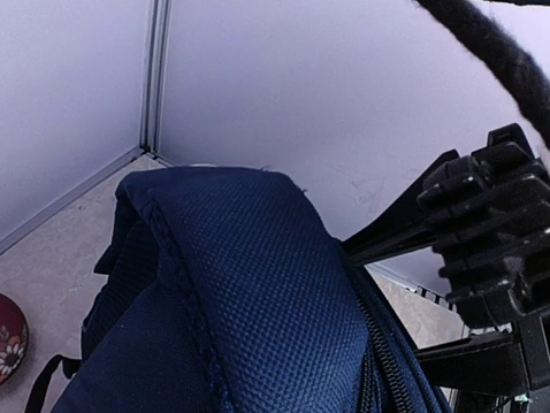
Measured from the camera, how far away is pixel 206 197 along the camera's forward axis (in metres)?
0.09

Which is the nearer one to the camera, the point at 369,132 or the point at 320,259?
the point at 320,259

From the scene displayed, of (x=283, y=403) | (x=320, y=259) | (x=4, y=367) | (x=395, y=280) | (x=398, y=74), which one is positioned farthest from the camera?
(x=395, y=280)

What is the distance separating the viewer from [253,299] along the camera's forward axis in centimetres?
7.7

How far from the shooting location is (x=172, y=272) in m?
0.08

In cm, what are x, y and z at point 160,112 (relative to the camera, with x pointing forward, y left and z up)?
(82.7, 24.4, 20.0)

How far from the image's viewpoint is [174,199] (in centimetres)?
8.9

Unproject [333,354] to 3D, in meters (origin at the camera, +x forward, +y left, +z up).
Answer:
(0.077, -0.012, -0.030)

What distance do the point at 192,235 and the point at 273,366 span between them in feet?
0.10

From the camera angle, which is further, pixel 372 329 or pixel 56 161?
pixel 56 161

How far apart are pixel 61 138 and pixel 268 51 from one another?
0.38 m

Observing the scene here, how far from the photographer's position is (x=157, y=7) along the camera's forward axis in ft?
2.20

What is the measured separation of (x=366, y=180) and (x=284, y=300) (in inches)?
25.58

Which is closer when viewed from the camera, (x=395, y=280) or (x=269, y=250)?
(x=269, y=250)

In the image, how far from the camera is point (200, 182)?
0.316 ft

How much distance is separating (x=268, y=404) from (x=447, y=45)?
0.59 metres

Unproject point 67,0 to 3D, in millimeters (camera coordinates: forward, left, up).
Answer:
(492, 306, 302)

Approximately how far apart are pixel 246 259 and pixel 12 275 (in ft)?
1.96

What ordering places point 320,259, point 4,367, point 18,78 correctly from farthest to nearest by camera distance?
point 18,78, point 4,367, point 320,259

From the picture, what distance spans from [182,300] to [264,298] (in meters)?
0.02

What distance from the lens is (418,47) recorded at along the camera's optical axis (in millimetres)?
545

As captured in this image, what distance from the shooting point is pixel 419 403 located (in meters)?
0.09

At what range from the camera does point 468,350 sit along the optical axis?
13.1 centimetres
